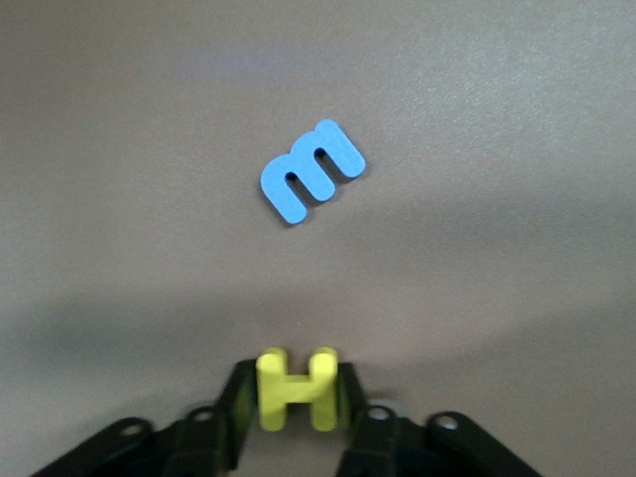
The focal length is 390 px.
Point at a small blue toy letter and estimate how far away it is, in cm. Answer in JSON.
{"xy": [328, 138], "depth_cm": 14.2}
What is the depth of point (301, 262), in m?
0.154
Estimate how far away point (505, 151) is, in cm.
14.7
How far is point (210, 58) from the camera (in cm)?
14.9
